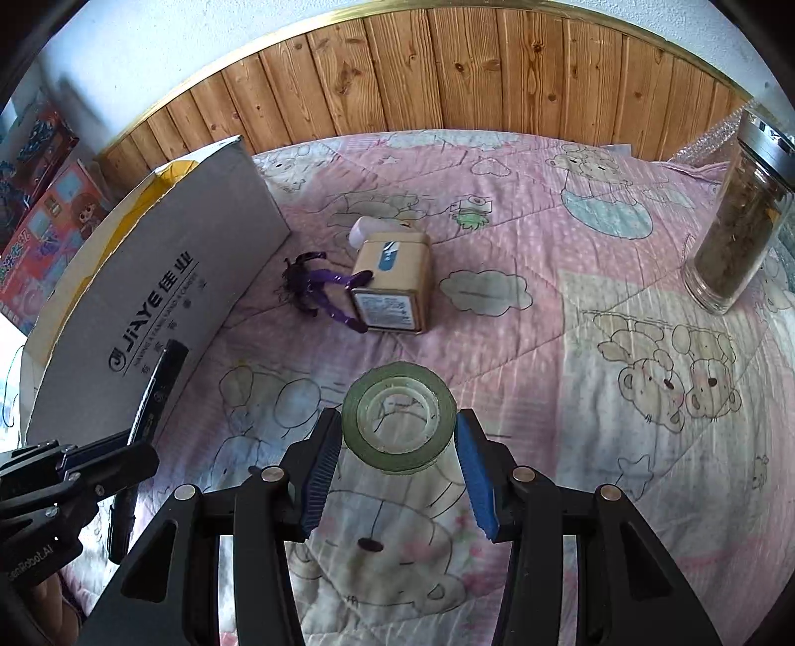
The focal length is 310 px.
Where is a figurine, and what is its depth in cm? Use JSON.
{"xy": [304, 283], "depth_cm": 22.1}
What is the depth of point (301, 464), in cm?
8.1
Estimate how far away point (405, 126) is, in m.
0.400
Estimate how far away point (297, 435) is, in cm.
17.9
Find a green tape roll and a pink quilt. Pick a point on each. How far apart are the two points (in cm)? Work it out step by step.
Green tape roll: pixel (373, 393), depth ≈ 12.7 cm
Pink quilt: pixel (567, 328), depth ≈ 18.6 cm
Difference in the image plane ≈ 12.9 cm
Depth difference = 18.6 - 12.7 = 5.9 cm
Distance = sqrt(difference in the image plane^2 + depth difference^2) = sqrt(12.9^2 + 5.9^2) = 14.2 cm
